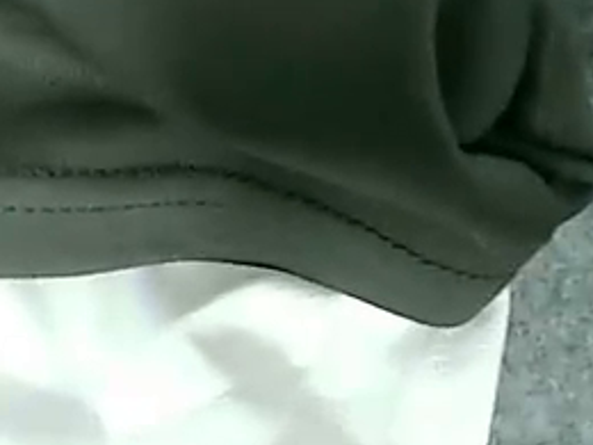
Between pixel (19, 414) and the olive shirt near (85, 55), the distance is 6 cm.
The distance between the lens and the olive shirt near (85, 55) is 14 cm.
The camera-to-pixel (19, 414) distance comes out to 16 cm.
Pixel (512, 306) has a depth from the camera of 20 cm.
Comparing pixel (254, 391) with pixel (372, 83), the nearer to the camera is pixel (372, 83).
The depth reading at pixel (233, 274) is 17 cm.
